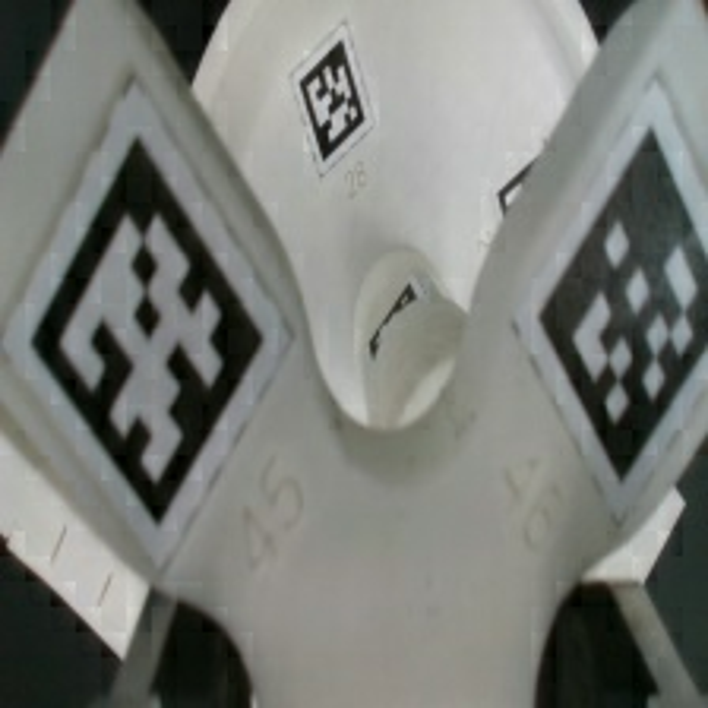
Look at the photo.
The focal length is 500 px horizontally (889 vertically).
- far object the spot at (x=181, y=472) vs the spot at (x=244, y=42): the spot at (x=244, y=42)
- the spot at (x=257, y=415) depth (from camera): 64 millimeters
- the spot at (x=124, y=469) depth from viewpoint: 63 millimeters
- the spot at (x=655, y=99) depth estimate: 61 millimeters
